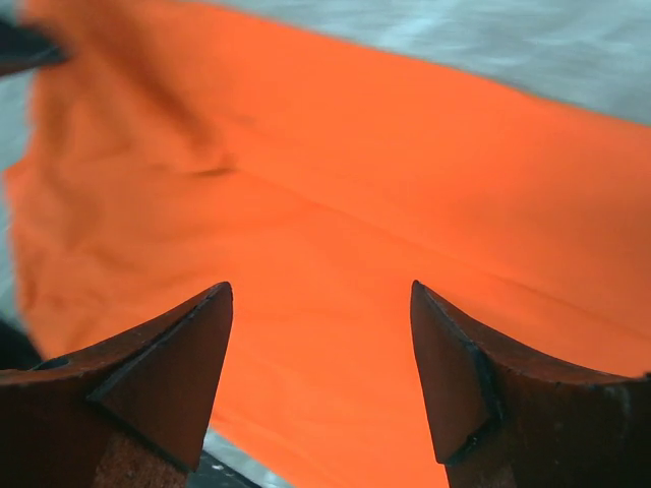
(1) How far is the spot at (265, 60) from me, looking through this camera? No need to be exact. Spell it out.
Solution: twenty-seven centimetres
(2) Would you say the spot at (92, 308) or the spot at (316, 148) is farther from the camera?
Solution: the spot at (92, 308)
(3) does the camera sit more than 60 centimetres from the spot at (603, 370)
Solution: no
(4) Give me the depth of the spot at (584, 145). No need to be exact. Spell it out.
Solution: twenty-one centimetres
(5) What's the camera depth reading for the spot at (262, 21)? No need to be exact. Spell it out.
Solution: twenty-six centimetres
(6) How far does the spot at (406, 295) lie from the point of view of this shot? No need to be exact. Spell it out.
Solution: twenty-six centimetres
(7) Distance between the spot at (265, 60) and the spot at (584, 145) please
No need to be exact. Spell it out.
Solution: twenty centimetres
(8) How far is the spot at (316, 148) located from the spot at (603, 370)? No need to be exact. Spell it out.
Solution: twenty-two centimetres
